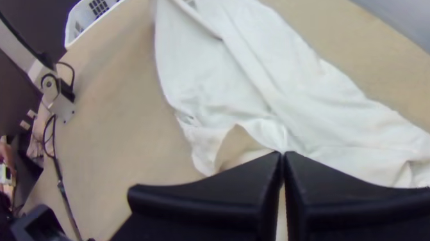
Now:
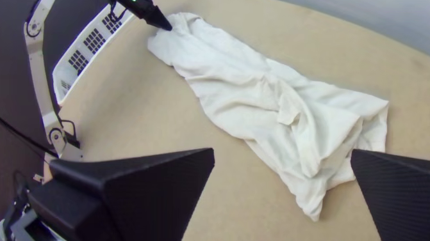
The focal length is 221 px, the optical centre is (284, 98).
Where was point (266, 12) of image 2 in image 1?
[325, 5]
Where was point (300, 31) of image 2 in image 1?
[361, 37]
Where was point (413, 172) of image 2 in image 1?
on the gripper
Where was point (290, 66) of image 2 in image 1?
[345, 75]
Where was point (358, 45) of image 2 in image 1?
[419, 72]
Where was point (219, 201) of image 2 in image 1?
hidden
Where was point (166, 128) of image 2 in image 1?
[178, 109]
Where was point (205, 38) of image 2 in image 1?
[250, 14]
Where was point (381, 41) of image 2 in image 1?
out of view
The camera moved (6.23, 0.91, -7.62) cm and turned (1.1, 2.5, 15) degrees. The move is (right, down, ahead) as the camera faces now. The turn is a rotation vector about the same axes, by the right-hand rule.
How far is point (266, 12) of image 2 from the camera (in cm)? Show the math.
Same point in image 1: (325, 5)
Lens distortion: too large to triangulate
Depth ≈ 53.6 cm
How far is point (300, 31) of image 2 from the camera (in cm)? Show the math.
Same point in image 1: (361, 37)
Lens distortion: too large to triangulate
Depth ≈ 48.8 cm
